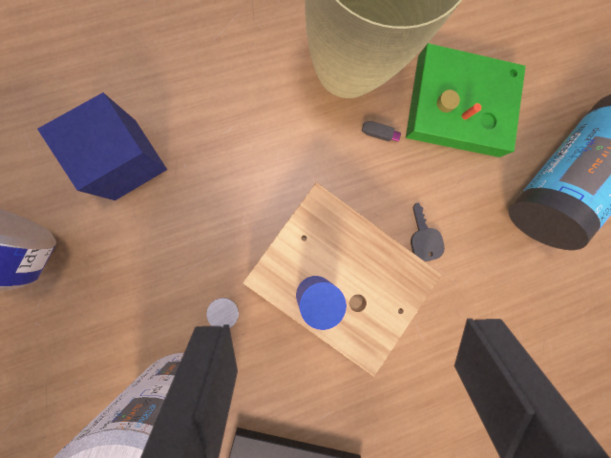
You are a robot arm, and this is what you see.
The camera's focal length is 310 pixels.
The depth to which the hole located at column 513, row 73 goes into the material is 0.4 cm.
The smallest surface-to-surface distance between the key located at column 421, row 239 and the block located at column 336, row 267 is 0.6 cm.
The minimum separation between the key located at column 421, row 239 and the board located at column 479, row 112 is 5.4 cm.
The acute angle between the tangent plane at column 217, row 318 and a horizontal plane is 0 deg.
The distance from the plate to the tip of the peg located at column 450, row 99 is 0.7 cm.
